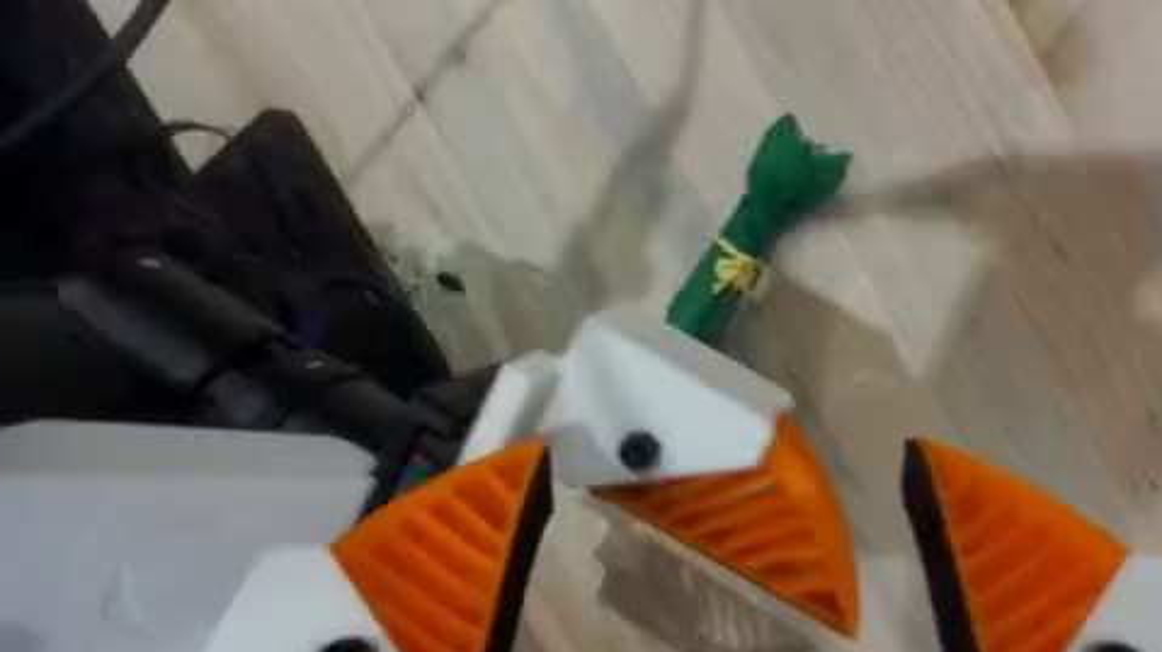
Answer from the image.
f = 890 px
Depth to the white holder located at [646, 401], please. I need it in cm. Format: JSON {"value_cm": 20.2}
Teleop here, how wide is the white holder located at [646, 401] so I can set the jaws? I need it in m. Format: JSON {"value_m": 0.040}
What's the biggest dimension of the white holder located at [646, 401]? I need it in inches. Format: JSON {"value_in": 2.4}
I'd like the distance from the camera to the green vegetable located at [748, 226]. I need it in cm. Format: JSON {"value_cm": 35.0}
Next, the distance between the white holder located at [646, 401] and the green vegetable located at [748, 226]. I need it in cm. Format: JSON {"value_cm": 16.8}
